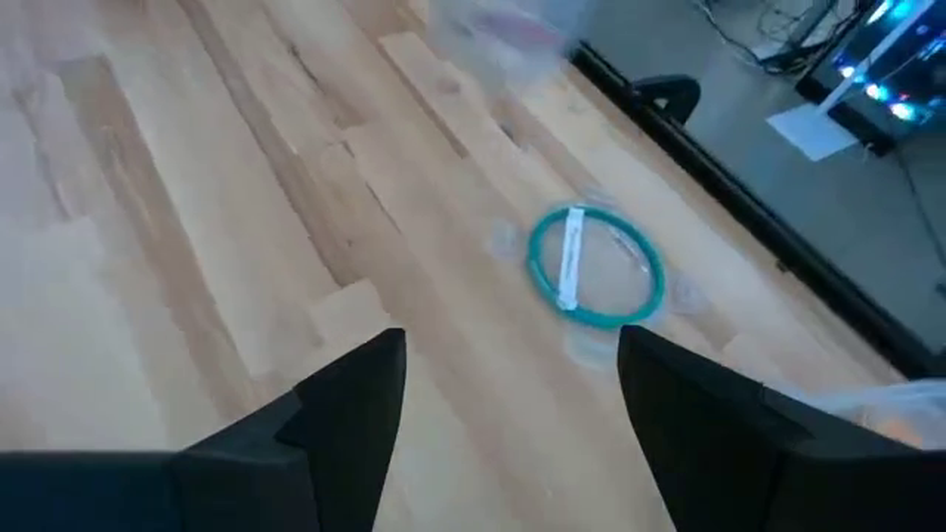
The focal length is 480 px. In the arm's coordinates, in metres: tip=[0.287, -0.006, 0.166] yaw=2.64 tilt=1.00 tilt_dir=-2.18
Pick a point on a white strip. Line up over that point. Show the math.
White strip: pixel (577, 213)
Going straight down, the gripper lands at: (432, 496)
Offset right in the image ≈ 0.102 m
Offset up in the image ≈ 0.205 m
Image right, in the arm's axes = (cos(yaw), sin(yaw)) = (cos(2.64), sin(2.64)) = (-0.877, 0.481)
Image up, in the arm's axes = (-sin(yaw), cos(yaw)) = (-0.481, -0.877)
Move = offset right · image right + offset up · image up = 0.102 · (-0.877, 0.481) + 0.205 · (-0.481, -0.877) = (-0.188, -0.131) m
Target = tip + move = (0.287, -0.006) + (-0.188, -0.131) = (0.099, -0.137) m
Length of the move = √((-0.188)² + (-0.131)²) = 0.229 m
Lined up before the move (within 0.02 m)? 0.229 ≥ 0.02, so no
